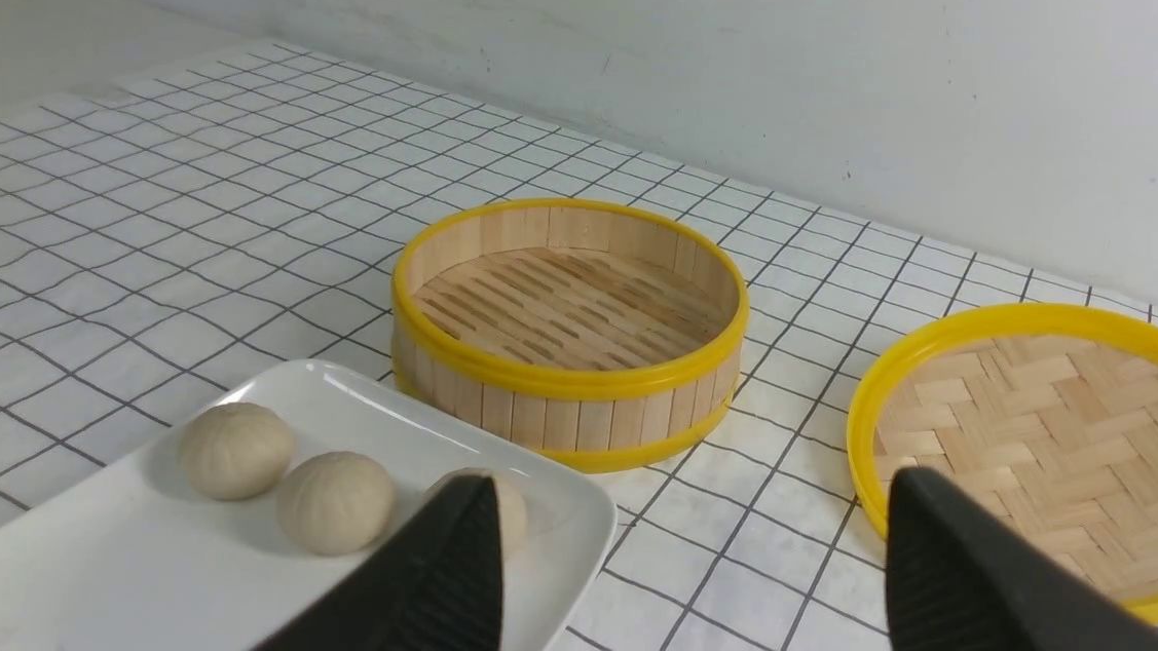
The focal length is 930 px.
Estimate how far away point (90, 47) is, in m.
1.030
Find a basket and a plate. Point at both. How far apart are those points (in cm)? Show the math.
Basket: pixel (573, 303), depth ≈ 62.5 cm
Plate: pixel (139, 565), depth ≈ 43.0 cm
Gap in the image plane ≈ 21.8 cm
Depth gap = 62.5 − 43.0 = 19.5 cm
Total distance = √(gap in the image plane² + depth gap²) = √(21.8² + 19.5²) = 29.2 cm
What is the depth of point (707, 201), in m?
0.840
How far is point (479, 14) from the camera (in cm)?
96.4
